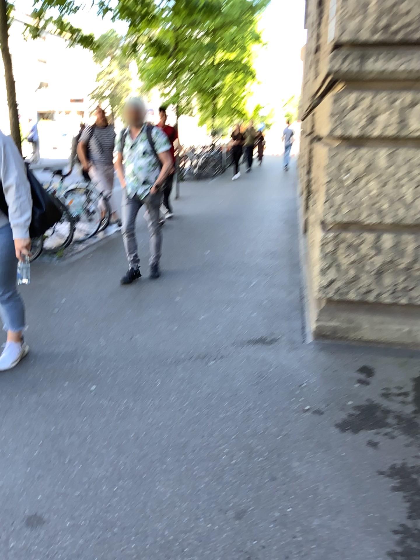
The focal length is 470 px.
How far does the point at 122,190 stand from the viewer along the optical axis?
426 centimetres

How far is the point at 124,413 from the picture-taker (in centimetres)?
232

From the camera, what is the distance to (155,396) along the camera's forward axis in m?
2.47

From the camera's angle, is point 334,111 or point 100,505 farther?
point 334,111

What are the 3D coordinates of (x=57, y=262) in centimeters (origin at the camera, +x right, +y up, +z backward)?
(-163, 17, -494)

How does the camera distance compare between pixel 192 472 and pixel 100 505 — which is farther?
pixel 192 472

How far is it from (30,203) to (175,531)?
1.73 m

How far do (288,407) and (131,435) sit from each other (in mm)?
801

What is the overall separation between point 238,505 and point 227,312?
1.89 meters

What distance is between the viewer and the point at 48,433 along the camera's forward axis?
2180mm

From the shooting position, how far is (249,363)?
2.81 meters

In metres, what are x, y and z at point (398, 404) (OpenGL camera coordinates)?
(0.97, -0.65, -2.40)

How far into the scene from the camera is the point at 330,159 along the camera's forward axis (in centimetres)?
280

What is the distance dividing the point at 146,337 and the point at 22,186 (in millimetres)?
1283

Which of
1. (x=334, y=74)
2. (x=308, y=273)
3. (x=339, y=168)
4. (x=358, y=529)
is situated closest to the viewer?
(x=358, y=529)

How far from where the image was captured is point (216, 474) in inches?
75.6

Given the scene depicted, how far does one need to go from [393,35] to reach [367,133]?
20.5 inches

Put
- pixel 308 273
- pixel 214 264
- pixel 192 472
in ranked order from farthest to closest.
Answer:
pixel 214 264 → pixel 308 273 → pixel 192 472

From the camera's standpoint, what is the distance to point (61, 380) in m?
2.61

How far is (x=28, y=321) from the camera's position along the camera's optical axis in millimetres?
3373

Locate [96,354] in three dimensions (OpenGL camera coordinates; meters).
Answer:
(-0.72, -0.47, -2.91)

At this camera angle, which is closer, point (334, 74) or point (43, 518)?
point (43, 518)

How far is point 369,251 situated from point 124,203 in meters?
2.31
